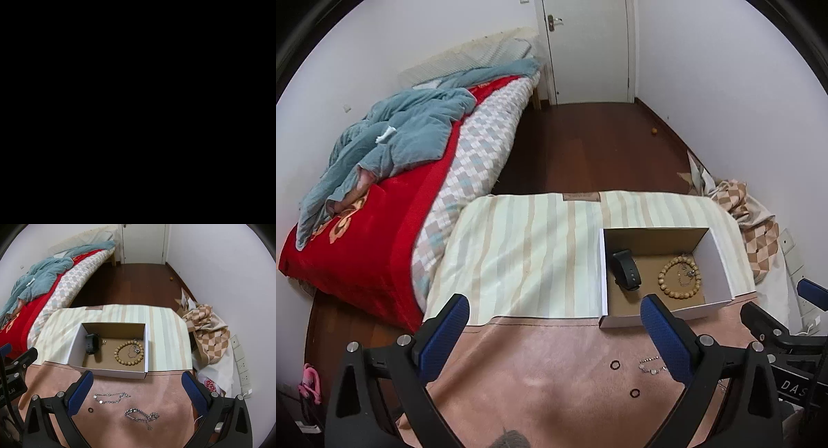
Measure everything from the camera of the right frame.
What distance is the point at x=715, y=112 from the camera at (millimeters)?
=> about 756 mm
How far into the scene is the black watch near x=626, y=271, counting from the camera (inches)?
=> about 10.1 in
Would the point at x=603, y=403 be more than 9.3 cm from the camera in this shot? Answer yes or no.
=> yes
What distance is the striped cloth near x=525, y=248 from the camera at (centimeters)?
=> about 35.2 cm
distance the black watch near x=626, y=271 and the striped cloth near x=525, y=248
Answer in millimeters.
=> about 172 mm
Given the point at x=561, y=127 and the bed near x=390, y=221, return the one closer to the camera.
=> the bed near x=390, y=221
